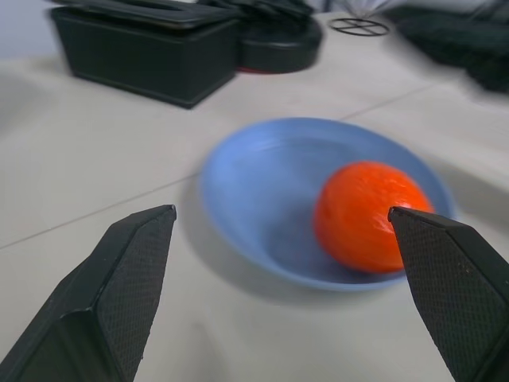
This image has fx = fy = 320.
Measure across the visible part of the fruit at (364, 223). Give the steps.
Real size ≈ 6.8 cm
Edge pixels: (343, 264), (394, 168)
Size in the image = √((394 - 343)² + (264 - 168)²) = 109 px
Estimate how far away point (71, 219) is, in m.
0.231
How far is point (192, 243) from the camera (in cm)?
21.6
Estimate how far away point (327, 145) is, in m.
0.303
